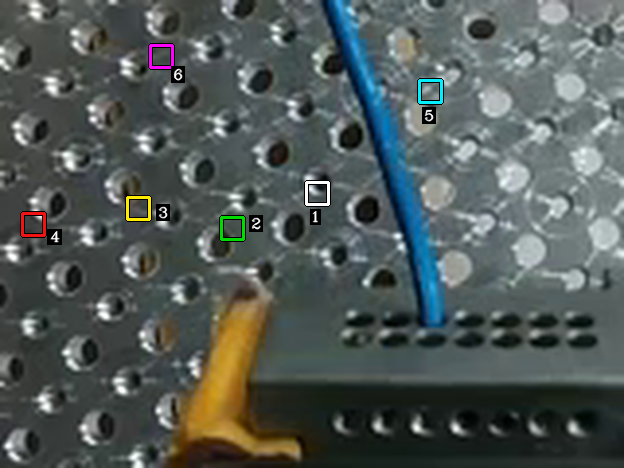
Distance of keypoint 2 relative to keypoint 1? 24 mm
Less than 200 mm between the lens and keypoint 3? no
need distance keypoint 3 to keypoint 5 82 mm
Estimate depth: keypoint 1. 308 mm
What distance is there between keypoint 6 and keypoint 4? 55 mm
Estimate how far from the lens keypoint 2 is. 311 mm
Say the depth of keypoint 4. 319 mm
